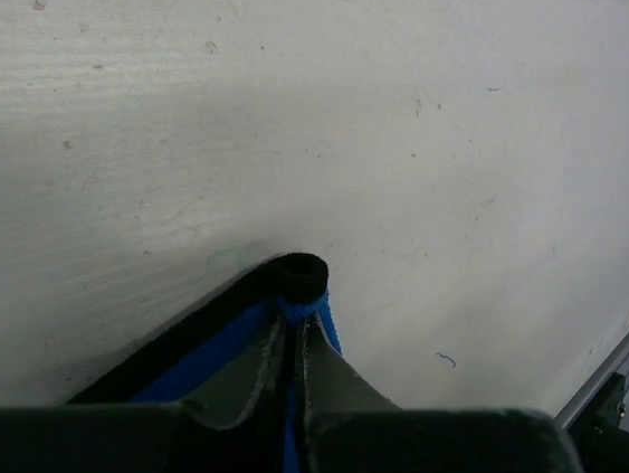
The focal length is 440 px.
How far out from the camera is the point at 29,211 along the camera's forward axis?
10.3 cm

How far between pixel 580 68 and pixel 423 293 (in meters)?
0.201

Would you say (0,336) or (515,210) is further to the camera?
(515,210)

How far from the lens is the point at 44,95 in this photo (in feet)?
0.333

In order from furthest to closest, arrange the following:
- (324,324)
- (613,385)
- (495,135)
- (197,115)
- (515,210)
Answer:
(613,385), (515,210), (495,135), (324,324), (197,115)

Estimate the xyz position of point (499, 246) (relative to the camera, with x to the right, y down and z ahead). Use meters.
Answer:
(0.109, 0.006, 0.255)

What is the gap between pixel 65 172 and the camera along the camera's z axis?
107 mm

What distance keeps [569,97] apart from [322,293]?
0.800 feet

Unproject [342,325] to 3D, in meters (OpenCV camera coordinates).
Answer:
(0.011, 0.037, 0.178)

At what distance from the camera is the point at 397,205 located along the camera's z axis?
0.189 m

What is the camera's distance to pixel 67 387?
115 millimetres

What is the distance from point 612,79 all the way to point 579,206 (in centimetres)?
10.0

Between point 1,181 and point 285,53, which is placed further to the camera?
point 285,53

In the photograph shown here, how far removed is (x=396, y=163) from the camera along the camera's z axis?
184mm

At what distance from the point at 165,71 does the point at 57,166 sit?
3.8 centimetres

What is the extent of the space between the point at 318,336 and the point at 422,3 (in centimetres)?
14.4

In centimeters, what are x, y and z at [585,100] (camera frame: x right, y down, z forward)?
(19.1, -9.6, 30.2)

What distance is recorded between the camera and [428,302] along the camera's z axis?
216mm

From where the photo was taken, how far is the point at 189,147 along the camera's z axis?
126 millimetres

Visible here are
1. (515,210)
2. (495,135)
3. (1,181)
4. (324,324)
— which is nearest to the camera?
(1,181)

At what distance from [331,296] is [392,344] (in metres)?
0.051

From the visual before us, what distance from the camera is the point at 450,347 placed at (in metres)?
0.237

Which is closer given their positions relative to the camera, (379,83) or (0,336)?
(0,336)
